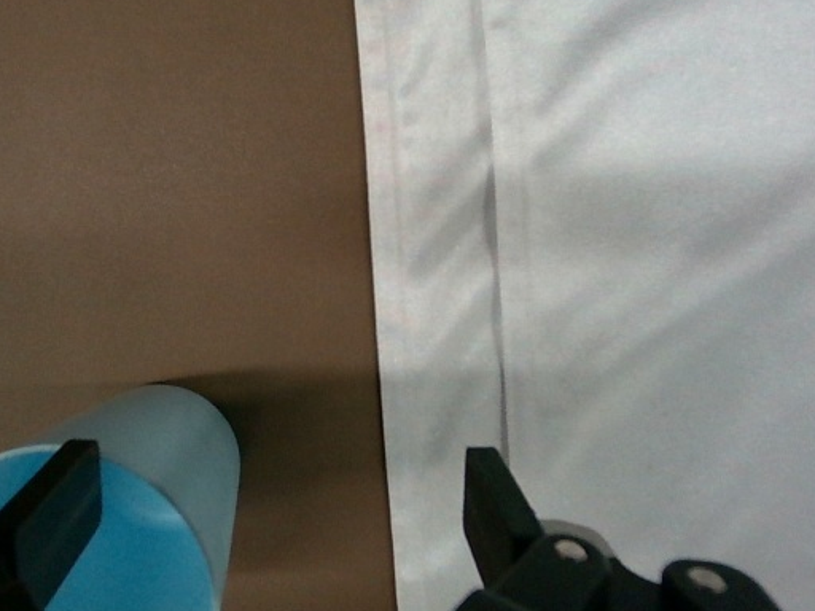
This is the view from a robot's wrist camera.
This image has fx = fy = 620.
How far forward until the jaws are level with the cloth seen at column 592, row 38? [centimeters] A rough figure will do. 5 cm in the pointing direction.
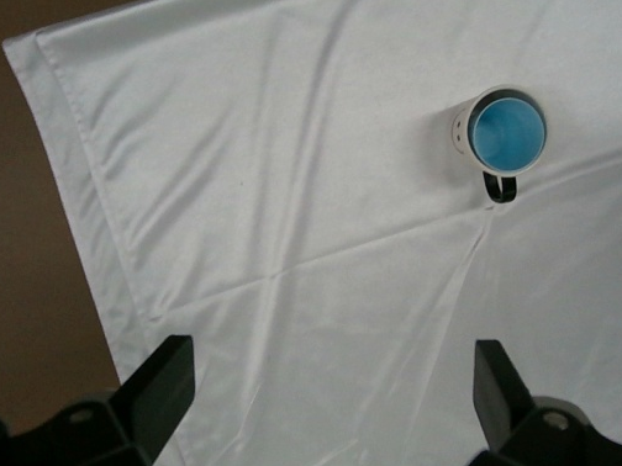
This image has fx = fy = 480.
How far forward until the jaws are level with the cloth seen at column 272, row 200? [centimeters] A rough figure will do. 40 cm in the pointing direction.
